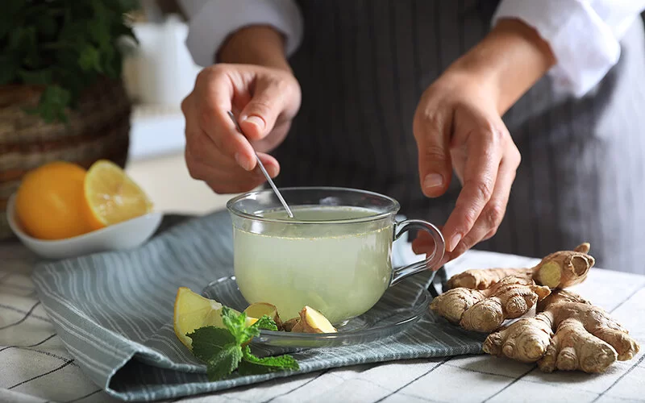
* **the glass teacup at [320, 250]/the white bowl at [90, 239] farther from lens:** white bowl
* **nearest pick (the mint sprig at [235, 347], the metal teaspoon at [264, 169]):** mint sprig
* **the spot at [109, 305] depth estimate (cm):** 73.8
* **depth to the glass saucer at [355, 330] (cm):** 63.6
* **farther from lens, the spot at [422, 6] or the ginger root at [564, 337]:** spot at [422, 6]
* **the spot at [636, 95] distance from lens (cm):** 103.7
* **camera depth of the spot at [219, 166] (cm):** 77.4
